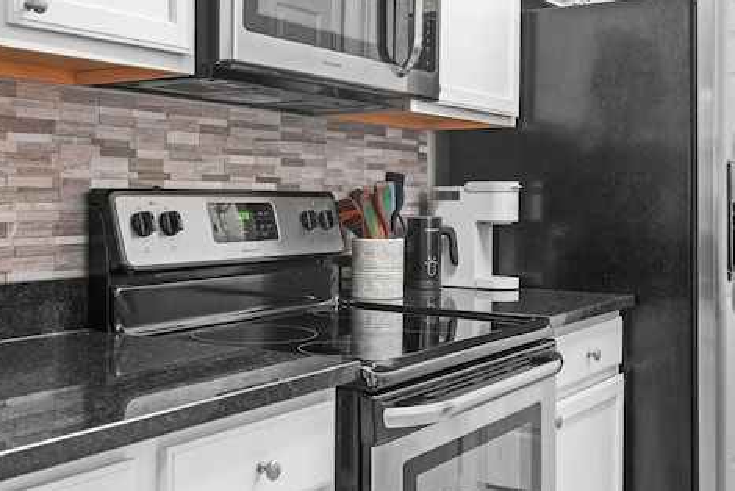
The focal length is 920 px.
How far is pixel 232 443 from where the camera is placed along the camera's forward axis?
1246mm

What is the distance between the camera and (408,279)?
2595 mm

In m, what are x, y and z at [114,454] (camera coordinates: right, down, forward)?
(-0.30, 0.25, 1.09)

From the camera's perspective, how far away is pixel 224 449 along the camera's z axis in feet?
4.05

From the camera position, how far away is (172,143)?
198 cm

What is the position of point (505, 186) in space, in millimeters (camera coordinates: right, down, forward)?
(389, -165, 2591)

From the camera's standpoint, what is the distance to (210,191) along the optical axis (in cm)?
197

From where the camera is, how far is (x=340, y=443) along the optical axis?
1470 mm

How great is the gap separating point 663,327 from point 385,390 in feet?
4.19

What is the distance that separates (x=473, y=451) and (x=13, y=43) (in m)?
1.09

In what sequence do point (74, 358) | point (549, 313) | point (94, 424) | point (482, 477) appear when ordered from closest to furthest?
point (94, 424)
point (74, 358)
point (482, 477)
point (549, 313)

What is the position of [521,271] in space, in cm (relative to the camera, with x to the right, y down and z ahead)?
(46, 8, 276)

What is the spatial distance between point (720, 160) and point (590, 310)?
58cm

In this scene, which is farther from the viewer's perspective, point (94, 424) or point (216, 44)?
point (216, 44)

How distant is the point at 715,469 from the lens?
251 cm

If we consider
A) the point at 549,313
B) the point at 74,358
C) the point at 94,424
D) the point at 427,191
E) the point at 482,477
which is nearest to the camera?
the point at 94,424

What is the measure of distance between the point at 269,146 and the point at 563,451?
1.04 m

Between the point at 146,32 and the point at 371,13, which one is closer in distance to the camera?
the point at 146,32

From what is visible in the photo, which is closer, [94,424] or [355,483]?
[94,424]

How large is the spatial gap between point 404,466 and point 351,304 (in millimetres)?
788

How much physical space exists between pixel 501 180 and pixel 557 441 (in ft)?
2.92

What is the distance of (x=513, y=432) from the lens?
1917 millimetres

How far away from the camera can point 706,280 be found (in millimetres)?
2468
